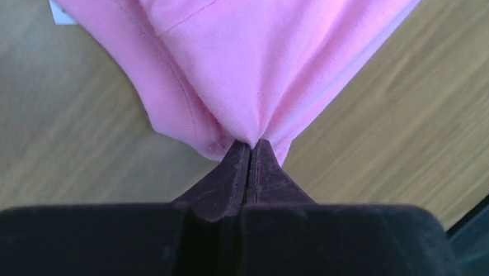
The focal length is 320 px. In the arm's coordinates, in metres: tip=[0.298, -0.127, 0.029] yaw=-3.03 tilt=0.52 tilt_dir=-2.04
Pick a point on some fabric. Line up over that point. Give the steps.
Fabric: at (239, 13)
Going straight down, the gripper lands at: (245, 128)
Offset right in the image: about -0.003 m
Offset up in the image: about 0.058 m
Image right, in the arm's axes = (cos(yaw), sin(yaw)) = (cos(-3.03), sin(-3.03)) = (-0.994, -0.111)
Image up, in the arm's axes = (-sin(yaw), cos(yaw)) = (0.111, -0.994)
Move = offset right * image right + offset up * image up = -0.003 * (-0.994, -0.111) + 0.058 * (0.111, -0.994) = (0.009, -0.057) m
Target = tip + move = (0.298, -0.127) + (0.009, -0.057) = (0.307, -0.184) m
Distance to move = sqrt(0.009^2 + (-0.057)^2) = 0.058 m
Lined up already (within 0.02 m)? 0.058 >= 0.02, so no
